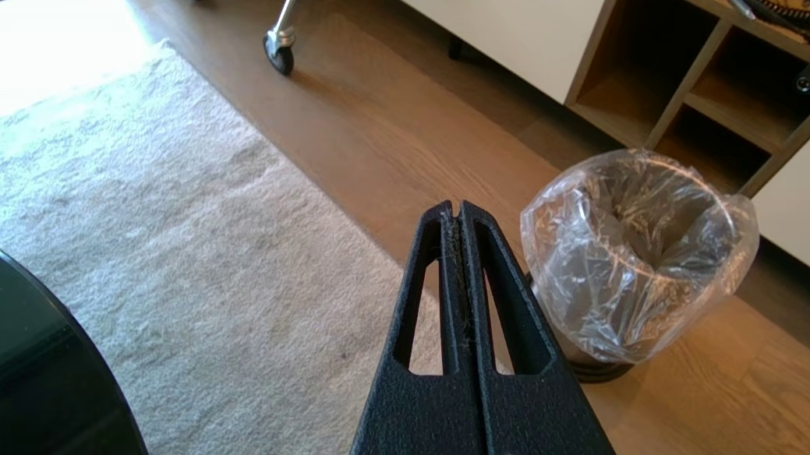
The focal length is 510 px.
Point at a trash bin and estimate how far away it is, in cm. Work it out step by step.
Location: (610, 231)
Edges: (590, 158), (686, 328)
Apparent size = √((686 - 590)² + (328 - 158)²) = 195 px
True size ≈ 24.5 cm
Distance from the camera = focal length · true size / apparent size = 510 · 24.5 / 195 = 64.1 cm
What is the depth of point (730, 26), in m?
0.734
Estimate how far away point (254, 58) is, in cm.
126.6
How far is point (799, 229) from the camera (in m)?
0.834
